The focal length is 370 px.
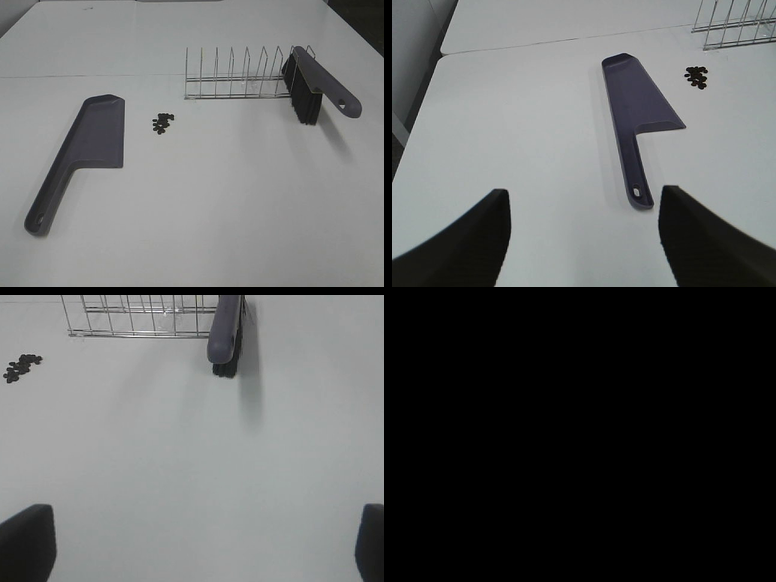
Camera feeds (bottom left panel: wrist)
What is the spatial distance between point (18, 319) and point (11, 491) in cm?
41.4

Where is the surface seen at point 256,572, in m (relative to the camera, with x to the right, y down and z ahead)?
(0.061, 0.126, 0.355)

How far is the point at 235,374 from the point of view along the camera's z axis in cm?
56.8

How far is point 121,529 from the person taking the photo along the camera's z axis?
0.397 metres

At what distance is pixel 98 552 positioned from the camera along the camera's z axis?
38.1 centimetres

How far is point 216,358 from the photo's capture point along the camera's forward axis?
39.5cm

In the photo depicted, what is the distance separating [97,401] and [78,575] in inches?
10.19

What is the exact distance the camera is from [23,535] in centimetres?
10.2

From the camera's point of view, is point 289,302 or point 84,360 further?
point 289,302

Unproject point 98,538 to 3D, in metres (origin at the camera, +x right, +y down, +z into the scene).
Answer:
(-0.095, 0.102, 0.392)

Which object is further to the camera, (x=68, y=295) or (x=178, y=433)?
(x=68, y=295)

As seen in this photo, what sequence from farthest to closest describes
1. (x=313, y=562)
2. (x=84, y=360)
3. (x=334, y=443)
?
(x=84, y=360) > (x=334, y=443) > (x=313, y=562)

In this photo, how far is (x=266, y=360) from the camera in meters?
0.588

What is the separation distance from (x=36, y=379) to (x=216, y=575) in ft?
1.361

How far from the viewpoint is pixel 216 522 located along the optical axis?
39.5 cm

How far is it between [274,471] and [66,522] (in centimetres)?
23.6

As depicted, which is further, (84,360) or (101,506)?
(84,360)

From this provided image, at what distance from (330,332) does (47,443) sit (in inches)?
18.88

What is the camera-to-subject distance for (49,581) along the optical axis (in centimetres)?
36.4

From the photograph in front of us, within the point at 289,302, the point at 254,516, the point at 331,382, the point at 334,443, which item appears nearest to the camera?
the point at 254,516

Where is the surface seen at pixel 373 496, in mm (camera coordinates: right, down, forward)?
(196, 63, 403)

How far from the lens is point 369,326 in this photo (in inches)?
24.97

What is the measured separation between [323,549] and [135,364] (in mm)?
392
